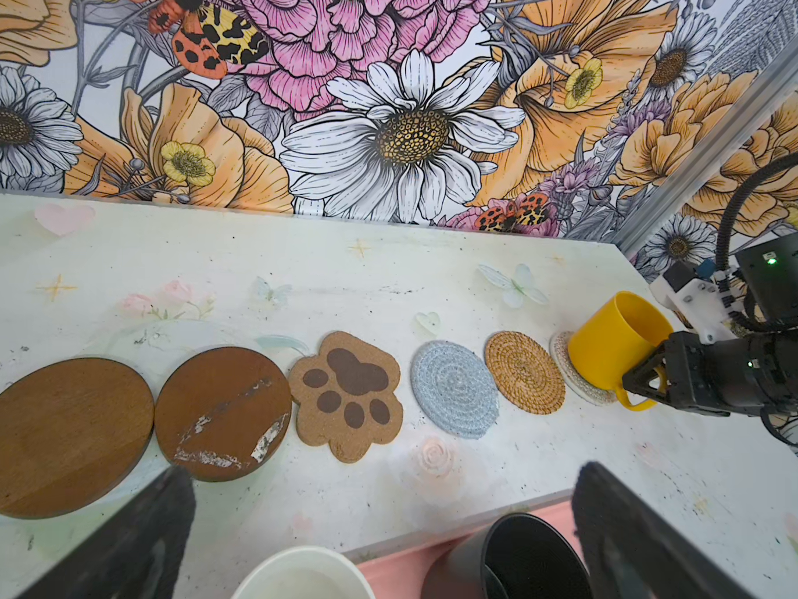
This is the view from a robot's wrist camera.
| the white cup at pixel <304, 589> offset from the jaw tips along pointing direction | 0.065 m |
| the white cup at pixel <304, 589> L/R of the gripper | left |
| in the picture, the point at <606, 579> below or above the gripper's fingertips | below |
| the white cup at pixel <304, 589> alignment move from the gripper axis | 0.046 m left, 0.174 m down |
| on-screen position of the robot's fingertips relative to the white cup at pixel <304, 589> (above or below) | above |
